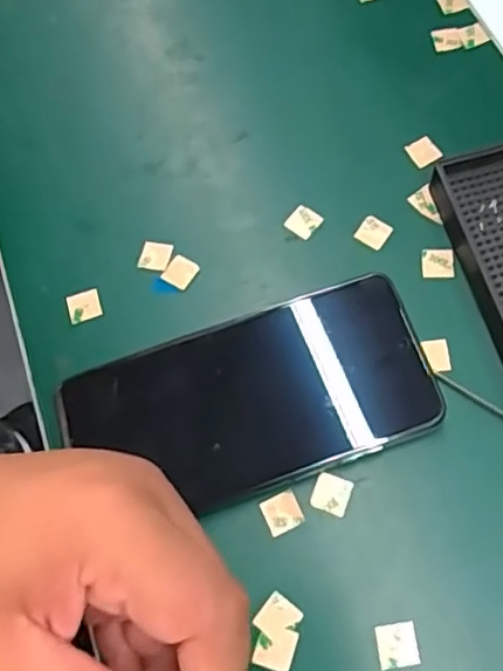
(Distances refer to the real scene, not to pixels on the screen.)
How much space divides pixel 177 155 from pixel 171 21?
0.335ft

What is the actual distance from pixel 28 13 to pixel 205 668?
0.401m

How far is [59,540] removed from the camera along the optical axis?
0.191 meters

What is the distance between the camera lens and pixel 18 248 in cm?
36.6

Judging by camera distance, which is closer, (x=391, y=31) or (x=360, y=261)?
(x=360, y=261)

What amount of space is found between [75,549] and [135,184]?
22.8 cm

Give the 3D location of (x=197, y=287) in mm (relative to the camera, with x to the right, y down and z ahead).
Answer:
(-26, -25, 344)

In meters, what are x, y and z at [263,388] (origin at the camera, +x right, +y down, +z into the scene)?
(0.006, 0.023, 0.307)

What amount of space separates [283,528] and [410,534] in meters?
0.054

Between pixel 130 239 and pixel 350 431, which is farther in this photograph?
pixel 130 239

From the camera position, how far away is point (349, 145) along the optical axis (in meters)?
0.374

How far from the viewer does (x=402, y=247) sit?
0.340 meters

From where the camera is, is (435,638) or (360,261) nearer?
(435,638)

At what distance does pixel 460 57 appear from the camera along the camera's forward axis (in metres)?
0.380

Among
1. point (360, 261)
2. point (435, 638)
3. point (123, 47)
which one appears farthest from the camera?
point (123, 47)

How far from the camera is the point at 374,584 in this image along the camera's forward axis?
28.7 cm

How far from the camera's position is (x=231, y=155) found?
375 millimetres

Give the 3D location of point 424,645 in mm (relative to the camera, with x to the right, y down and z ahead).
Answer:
(70, 123, 277)

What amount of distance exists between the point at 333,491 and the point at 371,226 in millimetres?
133

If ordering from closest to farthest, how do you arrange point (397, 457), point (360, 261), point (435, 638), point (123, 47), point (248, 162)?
1. point (435, 638)
2. point (397, 457)
3. point (360, 261)
4. point (248, 162)
5. point (123, 47)

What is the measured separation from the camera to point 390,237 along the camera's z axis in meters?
0.343

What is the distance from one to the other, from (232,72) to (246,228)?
4.19 inches

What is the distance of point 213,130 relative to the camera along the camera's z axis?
381 mm
